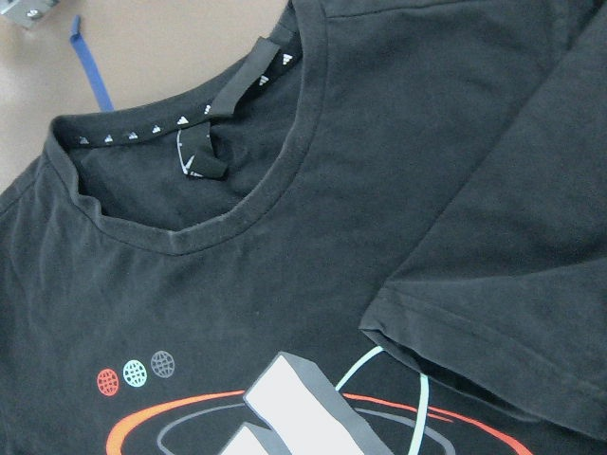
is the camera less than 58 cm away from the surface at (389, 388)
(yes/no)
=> Yes
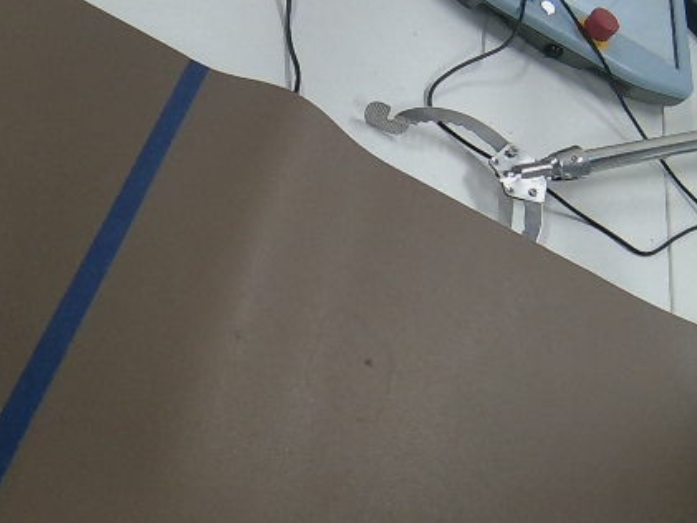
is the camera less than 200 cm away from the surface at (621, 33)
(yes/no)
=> Yes
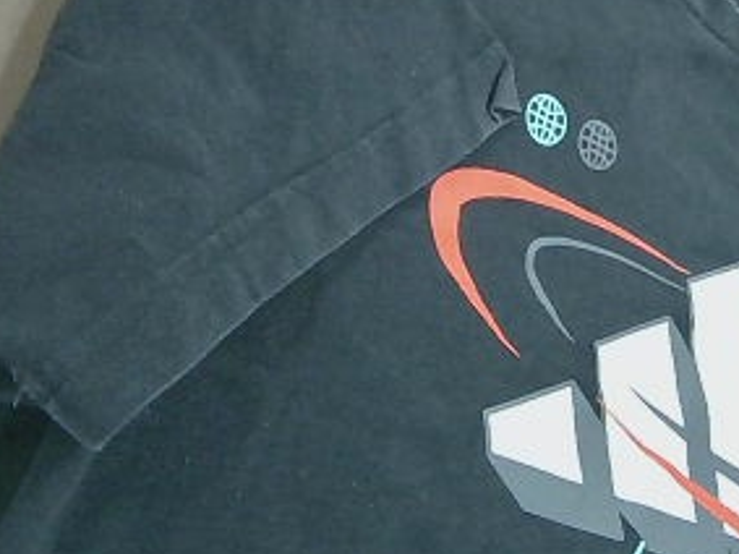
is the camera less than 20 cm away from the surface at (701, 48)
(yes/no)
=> No
